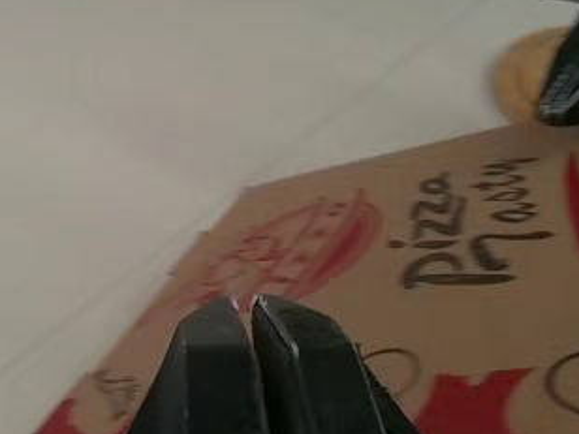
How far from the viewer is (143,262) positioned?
0.34 metres

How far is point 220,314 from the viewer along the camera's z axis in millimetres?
88

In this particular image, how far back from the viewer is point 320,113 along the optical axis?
455 mm

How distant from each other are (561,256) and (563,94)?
2.59 inches

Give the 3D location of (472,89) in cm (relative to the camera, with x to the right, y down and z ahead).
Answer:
(11.5, -8.1, 49.4)

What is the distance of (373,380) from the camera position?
0.07 m

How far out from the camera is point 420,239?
21.0 centimetres

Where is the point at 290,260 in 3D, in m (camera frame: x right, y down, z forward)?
(0.000, 0.014, 0.240)

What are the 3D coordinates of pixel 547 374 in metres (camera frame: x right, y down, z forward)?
(0.047, 0.029, 0.140)

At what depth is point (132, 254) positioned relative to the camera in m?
0.35

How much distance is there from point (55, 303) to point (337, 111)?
0.714 feet

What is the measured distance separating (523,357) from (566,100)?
0.10 metres

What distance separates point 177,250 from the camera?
1.149 feet

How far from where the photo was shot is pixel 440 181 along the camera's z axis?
0.23 m

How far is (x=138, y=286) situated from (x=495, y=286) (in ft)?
0.63

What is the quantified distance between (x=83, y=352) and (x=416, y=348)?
17.5 cm

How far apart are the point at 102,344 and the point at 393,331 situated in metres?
0.16

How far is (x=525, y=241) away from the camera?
18.8 centimetres
